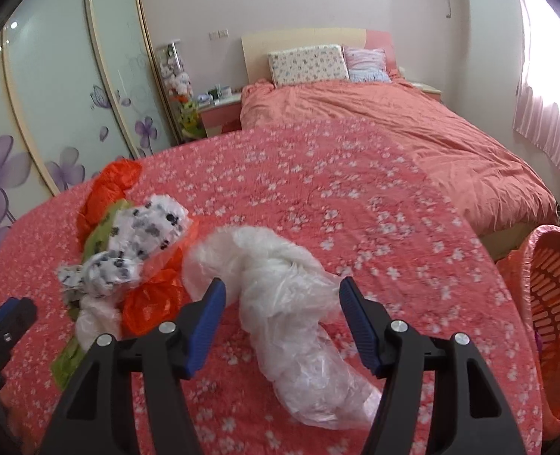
farther of the point at <291, 105> and the point at <214, 122> = The point at <214, 122>
lens-to-point at <431, 93> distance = 1.7 metres
deeper of the point at <160, 149> and the point at <426, 289> = The point at <160, 149>
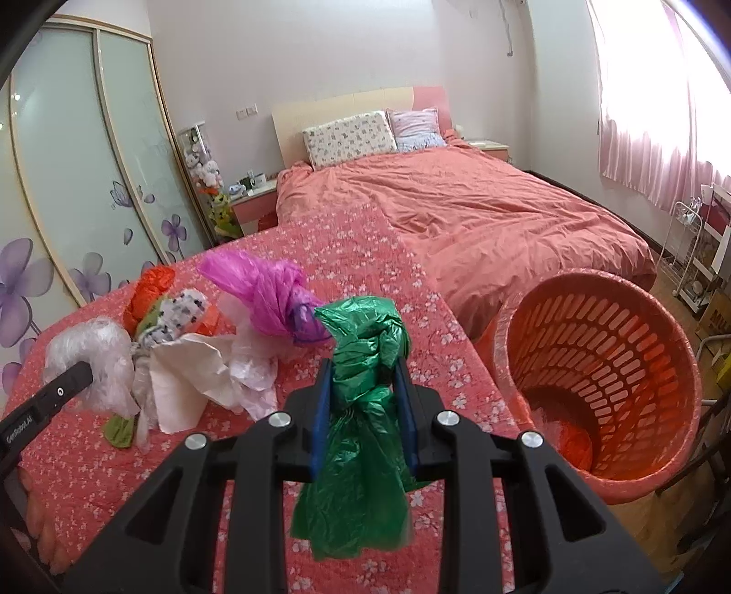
farther of the point at <464, 466> and the point at <404, 113> = The point at <404, 113>
lens-to-point at <287, 337> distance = 0.2 metres
deeper of the point at <209, 384> and the point at <415, 357> = The point at <415, 357>
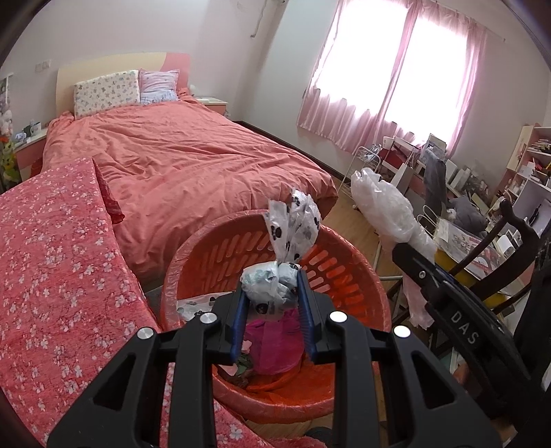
farther of the point at <362, 264> and the point at <274, 94> = The point at <274, 94>
lens-to-point at <330, 215> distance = 1.8 metres
deeper of the point at <298, 249> and the point at <163, 219> = The point at <163, 219>
